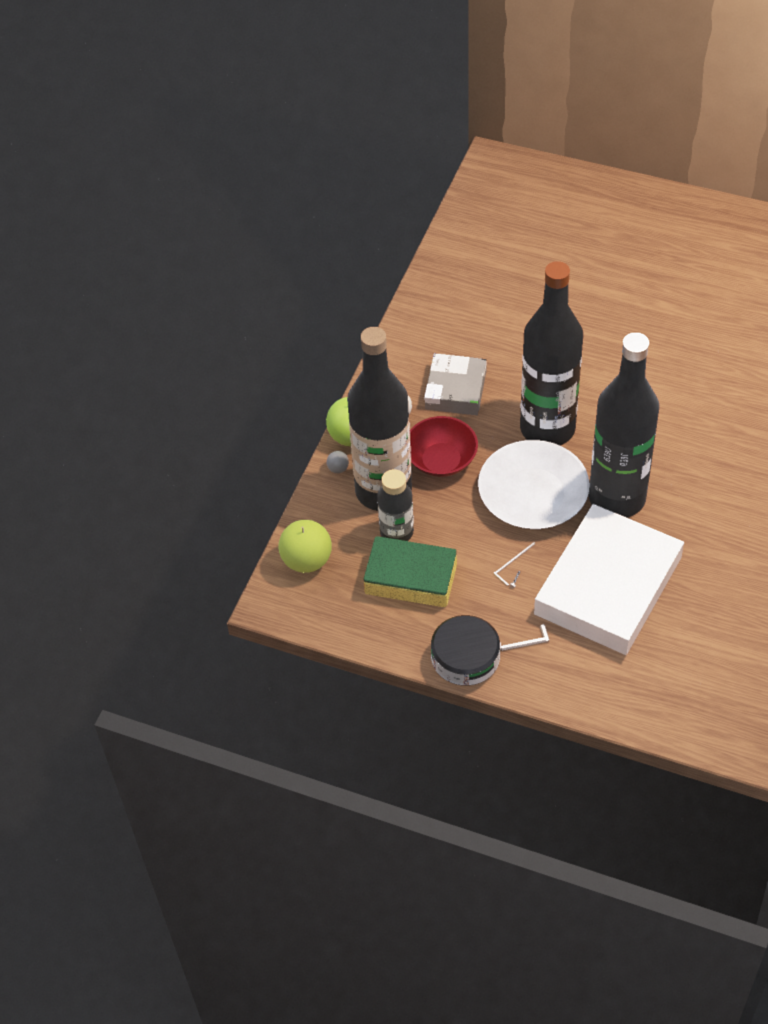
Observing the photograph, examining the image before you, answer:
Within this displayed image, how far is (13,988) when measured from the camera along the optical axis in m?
2.845

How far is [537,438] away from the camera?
7.463 ft

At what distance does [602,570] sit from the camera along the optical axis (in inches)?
83.48

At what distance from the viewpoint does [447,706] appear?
10.275 ft

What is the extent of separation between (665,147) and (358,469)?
2.479ft

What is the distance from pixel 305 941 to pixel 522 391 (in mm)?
761

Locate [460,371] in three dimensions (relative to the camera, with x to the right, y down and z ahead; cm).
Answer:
(10.5, -19.4, 233.4)

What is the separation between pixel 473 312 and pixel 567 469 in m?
0.320

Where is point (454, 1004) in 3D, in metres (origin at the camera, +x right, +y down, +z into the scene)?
(0.088, 0.613, 2.109)

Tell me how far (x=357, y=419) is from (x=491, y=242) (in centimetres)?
54.6

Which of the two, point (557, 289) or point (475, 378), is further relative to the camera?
point (475, 378)

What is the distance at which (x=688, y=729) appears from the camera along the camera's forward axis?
6.643 feet

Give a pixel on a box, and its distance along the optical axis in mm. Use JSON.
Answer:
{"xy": [455, 384], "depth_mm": 2321}

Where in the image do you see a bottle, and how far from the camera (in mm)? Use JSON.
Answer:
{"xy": [625, 434], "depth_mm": 2070}

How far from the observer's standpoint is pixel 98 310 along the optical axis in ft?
12.328

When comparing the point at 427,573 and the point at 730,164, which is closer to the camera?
the point at 427,573

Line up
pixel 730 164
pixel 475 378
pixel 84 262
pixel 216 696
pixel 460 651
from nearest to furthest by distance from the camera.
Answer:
1. pixel 460 651
2. pixel 475 378
3. pixel 730 164
4. pixel 216 696
5. pixel 84 262

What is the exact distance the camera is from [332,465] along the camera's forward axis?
88.69 inches

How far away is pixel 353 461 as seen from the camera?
218.6 centimetres
